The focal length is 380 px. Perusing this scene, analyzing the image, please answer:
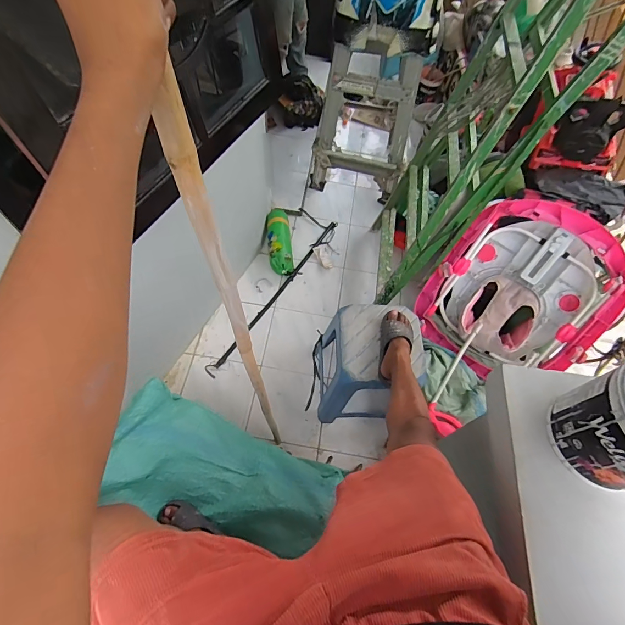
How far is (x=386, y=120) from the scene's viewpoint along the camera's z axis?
241.1 centimetres

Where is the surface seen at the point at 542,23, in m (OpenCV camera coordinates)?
(0.679, -0.852, 1.108)

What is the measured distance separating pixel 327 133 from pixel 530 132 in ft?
3.780

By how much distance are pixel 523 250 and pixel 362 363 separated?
2.432 ft

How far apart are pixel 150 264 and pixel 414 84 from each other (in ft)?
4.538

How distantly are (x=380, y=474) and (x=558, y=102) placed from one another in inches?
37.55

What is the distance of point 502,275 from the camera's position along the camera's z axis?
55.86 inches

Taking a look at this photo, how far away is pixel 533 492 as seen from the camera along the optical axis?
0.648 m

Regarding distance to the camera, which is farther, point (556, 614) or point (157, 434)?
point (157, 434)

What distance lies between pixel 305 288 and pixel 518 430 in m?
1.279

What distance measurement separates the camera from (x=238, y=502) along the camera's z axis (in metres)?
1.041

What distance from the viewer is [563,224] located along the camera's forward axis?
1.316m

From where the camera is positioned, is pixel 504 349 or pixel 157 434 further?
pixel 504 349

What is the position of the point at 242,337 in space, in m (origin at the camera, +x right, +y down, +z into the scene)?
(-0.119, 0.043, 0.639)

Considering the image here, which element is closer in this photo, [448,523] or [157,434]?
[448,523]

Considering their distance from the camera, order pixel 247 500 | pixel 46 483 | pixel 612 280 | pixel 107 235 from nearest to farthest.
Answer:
pixel 46 483
pixel 107 235
pixel 247 500
pixel 612 280

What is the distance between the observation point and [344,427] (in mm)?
1522

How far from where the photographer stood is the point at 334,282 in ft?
6.203

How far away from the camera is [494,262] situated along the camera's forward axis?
4.693 ft

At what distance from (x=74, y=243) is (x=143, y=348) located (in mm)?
1508

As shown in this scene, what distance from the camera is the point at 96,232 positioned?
0.649 feet

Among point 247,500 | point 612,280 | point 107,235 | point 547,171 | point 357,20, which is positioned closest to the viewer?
point 107,235

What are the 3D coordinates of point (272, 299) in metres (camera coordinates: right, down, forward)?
(-0.191, -0.064, 1.800)
